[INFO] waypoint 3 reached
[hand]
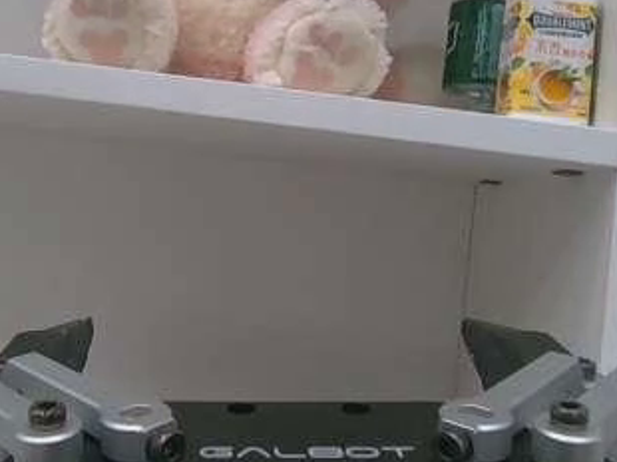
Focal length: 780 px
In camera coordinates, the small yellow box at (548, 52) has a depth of 41.6 centimeters.
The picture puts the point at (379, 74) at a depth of 40.8 centimeters.
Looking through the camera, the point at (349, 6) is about 39.8 centimeters away.
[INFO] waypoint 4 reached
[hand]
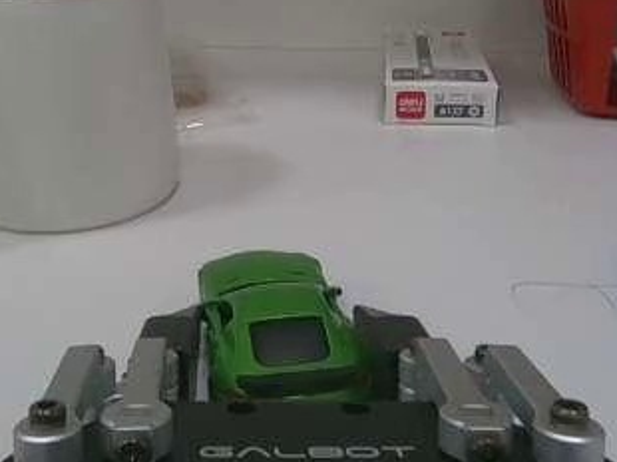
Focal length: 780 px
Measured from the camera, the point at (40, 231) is 29.1 centimeters away.
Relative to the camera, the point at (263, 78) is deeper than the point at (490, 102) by 10.1 centimeters.
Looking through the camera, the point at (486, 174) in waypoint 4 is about 34.8 centimeters away.
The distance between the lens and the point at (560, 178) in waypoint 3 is 46.1 centimeters.
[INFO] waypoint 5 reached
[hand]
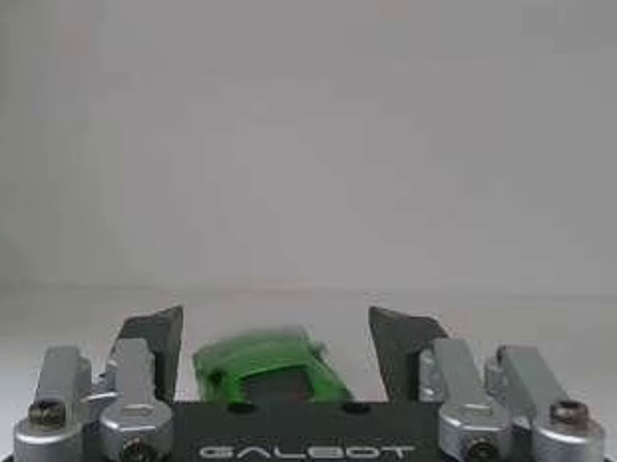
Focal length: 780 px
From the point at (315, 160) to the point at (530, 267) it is 10.0 centimeters.
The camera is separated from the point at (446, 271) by 33.8 centimeters.
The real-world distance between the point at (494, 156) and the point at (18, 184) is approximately 24.4 centimeters.
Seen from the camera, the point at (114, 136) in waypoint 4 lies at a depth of 28.6 centimeters.
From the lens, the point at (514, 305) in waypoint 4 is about 24.7 centimeters away.
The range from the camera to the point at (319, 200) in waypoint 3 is 61.3 centimeters.
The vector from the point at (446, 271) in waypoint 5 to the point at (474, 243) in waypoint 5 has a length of 1.7 centimeters.
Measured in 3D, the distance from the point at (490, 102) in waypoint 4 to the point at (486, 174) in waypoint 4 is 7.3 centimeters.
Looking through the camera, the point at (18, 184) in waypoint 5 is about 40.4 centimeters away.
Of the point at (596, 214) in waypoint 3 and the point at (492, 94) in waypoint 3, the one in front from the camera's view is the point at (596, 214) in waypoint 3.
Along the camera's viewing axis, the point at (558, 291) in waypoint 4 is 25.4 centimeters out.
